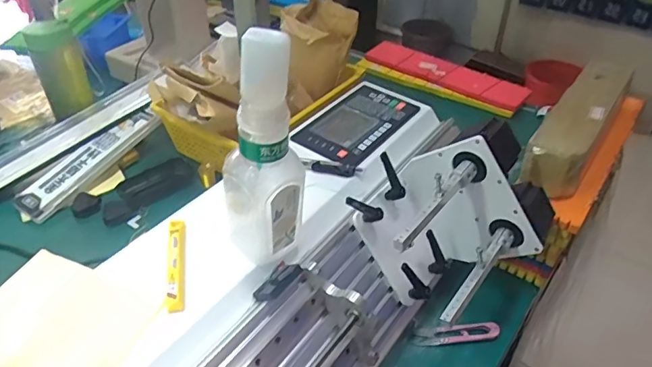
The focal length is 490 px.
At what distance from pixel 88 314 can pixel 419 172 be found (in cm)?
35.1

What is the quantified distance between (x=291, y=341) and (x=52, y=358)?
0.189m

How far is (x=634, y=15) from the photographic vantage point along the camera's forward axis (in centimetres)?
205.9

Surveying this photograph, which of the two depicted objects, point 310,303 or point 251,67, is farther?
point 310,303

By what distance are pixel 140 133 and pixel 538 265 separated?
0.612 metres

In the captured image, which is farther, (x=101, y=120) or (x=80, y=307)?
(x=101, y=120)

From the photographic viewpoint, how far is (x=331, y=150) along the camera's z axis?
0.580m

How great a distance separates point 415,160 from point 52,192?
1.689 feet

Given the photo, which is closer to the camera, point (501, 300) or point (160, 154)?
point (501, 300)

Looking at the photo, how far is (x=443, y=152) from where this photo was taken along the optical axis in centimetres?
51.1

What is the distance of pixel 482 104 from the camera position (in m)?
0.917

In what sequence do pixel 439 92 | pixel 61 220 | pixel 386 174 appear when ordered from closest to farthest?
1. pixel 386 174
2. pixel 61 220
3. pixel 439 92

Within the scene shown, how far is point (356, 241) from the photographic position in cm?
51.6

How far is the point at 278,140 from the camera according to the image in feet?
1.237

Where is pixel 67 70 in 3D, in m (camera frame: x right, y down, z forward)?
(-0.380, -0.166, 0.723)

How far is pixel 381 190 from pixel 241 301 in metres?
0.193

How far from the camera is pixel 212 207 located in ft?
1.603

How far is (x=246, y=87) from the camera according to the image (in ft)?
1.183

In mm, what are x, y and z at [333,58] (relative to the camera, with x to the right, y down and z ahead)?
(12, -204, 802)

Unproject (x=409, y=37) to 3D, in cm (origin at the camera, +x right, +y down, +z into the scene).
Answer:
(38.1, -66.7, 224.2)

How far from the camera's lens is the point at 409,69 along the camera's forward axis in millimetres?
985

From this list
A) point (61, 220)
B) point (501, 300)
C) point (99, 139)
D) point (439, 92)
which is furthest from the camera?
point (439, 92)

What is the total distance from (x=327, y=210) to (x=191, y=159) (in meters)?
0.357
